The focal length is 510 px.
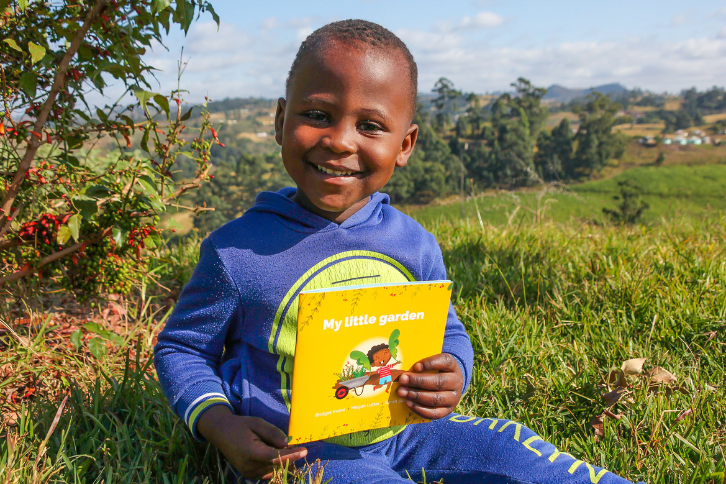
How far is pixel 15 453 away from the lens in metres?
1.45

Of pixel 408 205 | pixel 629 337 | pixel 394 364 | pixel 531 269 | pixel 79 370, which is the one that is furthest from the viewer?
pixel 408 205

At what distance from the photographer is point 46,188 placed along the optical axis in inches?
84.0

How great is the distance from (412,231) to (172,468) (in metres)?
1.06

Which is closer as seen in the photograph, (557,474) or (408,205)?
(557,474)

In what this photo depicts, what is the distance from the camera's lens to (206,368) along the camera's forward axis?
4.84 ft

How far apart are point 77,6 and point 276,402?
67.8 inches

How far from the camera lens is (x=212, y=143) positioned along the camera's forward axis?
93.1 inches

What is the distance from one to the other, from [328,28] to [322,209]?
51cm

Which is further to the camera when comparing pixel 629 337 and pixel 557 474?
pixel 629 337

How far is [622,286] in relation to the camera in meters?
2.72

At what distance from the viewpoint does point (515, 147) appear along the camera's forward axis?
71.0 m

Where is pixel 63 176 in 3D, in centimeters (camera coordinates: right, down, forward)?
(-123, -27, 212)

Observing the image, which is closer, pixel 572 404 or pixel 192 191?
pixel 572 404

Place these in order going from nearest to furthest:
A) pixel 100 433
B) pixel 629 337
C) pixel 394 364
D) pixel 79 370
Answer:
pixel 394 364
pixel 100 433
pixel 79 370
pixel 629 337

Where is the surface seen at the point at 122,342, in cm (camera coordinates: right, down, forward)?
(-103, 43, 220)

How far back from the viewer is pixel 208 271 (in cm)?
146

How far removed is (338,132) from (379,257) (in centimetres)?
41

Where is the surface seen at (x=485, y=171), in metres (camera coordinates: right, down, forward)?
(16.34, -9.38, 68.78)

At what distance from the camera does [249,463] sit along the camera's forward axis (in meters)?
1.25

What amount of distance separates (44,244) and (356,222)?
148 cm

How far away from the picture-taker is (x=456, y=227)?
4298mm

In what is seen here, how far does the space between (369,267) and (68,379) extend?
1.37 meters
